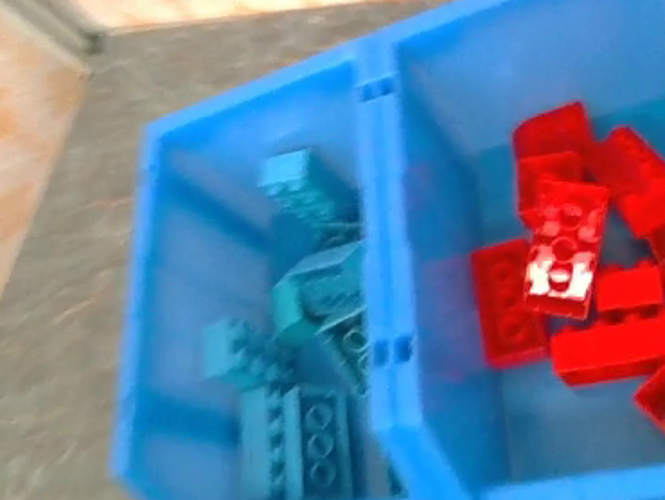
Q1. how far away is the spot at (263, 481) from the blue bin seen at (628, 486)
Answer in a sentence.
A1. From the blue bin seen at (628, 486) to the spot at (263, 481) it is 197 millimeters.

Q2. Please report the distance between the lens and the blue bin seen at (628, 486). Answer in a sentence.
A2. The blue bin seen at (628, 486) appears at a camera distance of 271 millimeters.

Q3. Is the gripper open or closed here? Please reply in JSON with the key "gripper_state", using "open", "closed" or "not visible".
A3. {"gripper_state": "not visible"}

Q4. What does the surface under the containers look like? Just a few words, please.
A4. Grayish-brown and mottled

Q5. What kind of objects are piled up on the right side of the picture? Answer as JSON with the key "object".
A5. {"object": "red toy building bricks"}

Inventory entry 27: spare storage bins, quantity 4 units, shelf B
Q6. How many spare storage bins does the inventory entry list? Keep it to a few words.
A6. 4 units

